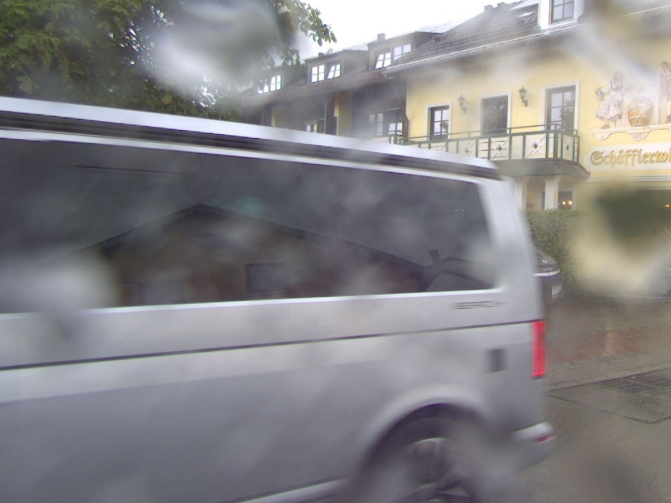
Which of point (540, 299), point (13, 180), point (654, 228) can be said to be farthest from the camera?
point (654, 228)

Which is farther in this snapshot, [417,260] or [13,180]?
[417,260]

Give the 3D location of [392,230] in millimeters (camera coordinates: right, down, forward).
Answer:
(250, -88, 2417)

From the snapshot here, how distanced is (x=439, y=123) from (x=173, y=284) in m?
18.1

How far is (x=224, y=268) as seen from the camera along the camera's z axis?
2271mm

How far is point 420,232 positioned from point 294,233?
63 centimetres

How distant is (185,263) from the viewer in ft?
7.21

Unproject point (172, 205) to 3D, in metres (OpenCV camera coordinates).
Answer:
(-0.63, -0.17, 2.29)

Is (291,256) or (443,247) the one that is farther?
(443,247)

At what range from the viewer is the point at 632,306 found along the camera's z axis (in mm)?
12070

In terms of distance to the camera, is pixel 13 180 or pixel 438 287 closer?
pixel 13 180

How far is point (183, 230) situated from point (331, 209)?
1.92ft

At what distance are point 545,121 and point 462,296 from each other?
49.3ft

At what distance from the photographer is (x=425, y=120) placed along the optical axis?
1939 centimetres

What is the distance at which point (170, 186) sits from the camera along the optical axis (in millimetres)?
2349

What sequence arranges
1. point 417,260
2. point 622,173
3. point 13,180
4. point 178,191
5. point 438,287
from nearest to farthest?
point 13,180
point 178,191
point 417,260
point 438,287
point 622,173

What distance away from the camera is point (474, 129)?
17.8 m

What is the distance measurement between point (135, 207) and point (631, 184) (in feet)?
47.7

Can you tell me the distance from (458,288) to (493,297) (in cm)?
21

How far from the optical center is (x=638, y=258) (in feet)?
39.7

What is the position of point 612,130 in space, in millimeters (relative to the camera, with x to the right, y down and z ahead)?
(7556, -3180, 14314)

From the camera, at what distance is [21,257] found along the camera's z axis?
6.74ft

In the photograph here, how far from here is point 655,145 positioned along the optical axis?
13470 mm
